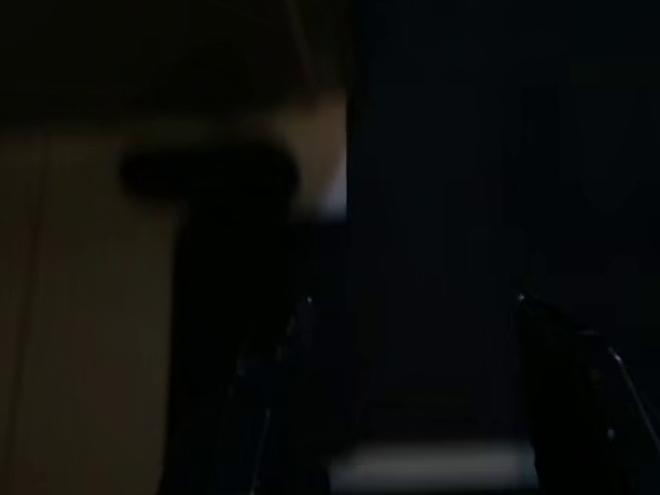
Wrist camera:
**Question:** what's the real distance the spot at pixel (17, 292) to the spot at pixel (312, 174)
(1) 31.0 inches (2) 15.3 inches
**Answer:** 2

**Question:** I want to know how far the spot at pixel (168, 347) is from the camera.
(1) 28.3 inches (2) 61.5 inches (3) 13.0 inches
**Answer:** 1

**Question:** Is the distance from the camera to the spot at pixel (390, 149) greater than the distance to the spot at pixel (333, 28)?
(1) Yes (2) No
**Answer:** 1

